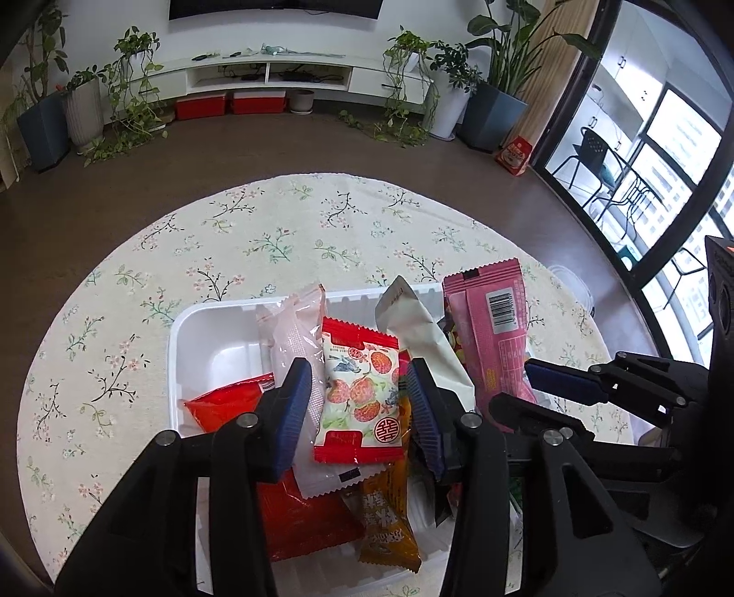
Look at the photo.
Query: I want to know how far pixel x=414, y=81 is from the camera. Answer in mm.
Result: Approximately 1541 mm
Query: What is the depth value of pixel x=535, y=352 in mm?
Result: Approximately 272 mm
Query: closest to cam between pixel x=165, y=245 and pixel x=267, y=224?
Result: Pixel x=165, y=245
Query: Need depth of pixel x=187, y=400 from the camera. Answer in mm.
Result: Approximately 159 mm
Query: ok so pixel x=213, y=150 and pixel x=389, y=148, which one is further away from the camera in this shot
Result: Pixel x=389, y=148
Query: How far apart are pixel x=414, y=81 and pixel x=267, y=224 in real space, point to point in mm?
Result: Approximately 1951 mm
